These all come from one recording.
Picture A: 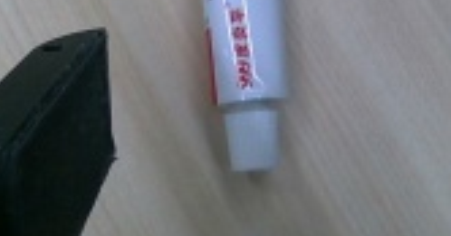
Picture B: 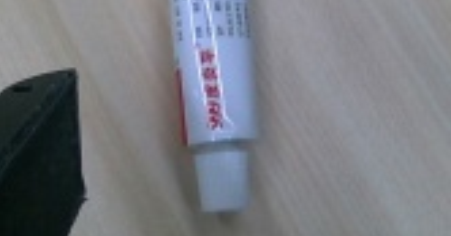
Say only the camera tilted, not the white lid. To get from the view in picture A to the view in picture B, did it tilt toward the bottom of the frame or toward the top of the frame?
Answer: Toward the top of the frame
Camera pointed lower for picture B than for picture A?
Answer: No
